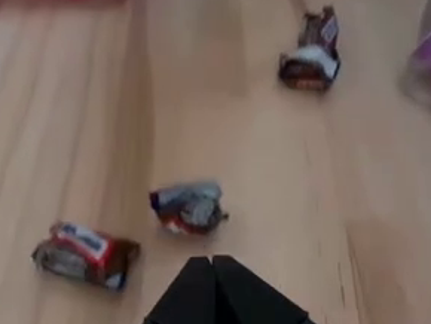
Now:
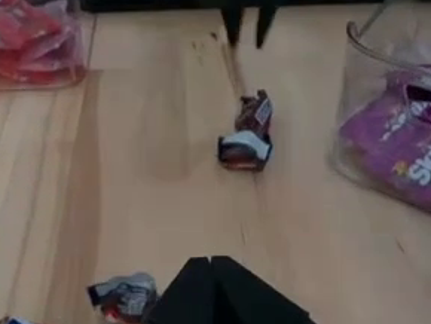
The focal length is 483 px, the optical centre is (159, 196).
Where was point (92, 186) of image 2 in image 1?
[144, 99]
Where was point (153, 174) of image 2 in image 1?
[209, 90]
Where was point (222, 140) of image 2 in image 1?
[284, 57]
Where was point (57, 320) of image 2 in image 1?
[112, 227]
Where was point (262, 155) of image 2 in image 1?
[329, 72]
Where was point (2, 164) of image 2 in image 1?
[46, 74]
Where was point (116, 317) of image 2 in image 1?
[179, 226]
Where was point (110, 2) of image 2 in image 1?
out of view
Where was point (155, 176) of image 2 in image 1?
[211, 92]
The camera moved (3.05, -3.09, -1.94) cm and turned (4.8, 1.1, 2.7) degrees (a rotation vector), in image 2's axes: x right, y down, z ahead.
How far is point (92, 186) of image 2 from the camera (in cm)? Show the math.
In image 1: (144, 99)
Lens distortion: small
Corrected for the turn = (144, 99) rotated by (-4.8, -1.1, -2.7) degrees = (131, 141)
Disparity in y = 141 − 186 = -45 px
Pixels from centre = 141 − 196 = -55 px
Depth = (focal length × move down − pixels from centre × move ahead) ÷ disparity = (483 × (-3.09) − (-55) × (-1.94)) ÷ (-45) = (-1492.47 − 106.7) ÷ (-45) = -1599.17 ÷ (-45) = 35.5 cm
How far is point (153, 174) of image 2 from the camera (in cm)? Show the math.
In image 1: (209, 90)
Lens distortion: small
Corrected for the turn = (209, 90) rotated by (-4.8, -1.1, -2.7) degrees = (195, 130)
Disparity in y = 130 − 174 = -44 px
Pixels from centre = 130 − 196 = -66 px
Depth = (focal length × move down − pixels from centre × move ahead) ÷ disparity = (483 × (-3.09) − (-66) × (-1.94)) ÷ (-44) = (-1492.47 − 128.04) ÷ (-44) = -1620.51 ÷ (-44) = 36.8 cm
